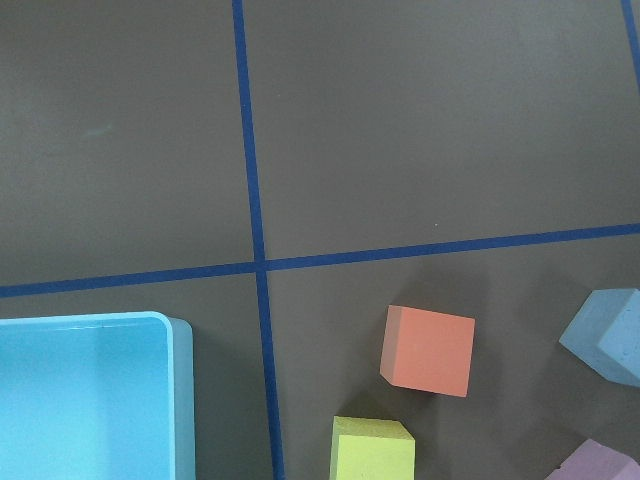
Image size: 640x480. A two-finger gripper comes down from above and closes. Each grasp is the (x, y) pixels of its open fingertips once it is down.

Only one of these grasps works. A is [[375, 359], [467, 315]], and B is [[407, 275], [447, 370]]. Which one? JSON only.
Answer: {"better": "A", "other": "finger_hits_object"}

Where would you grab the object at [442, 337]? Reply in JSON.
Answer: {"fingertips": [[413, 297], [443, 399]]}

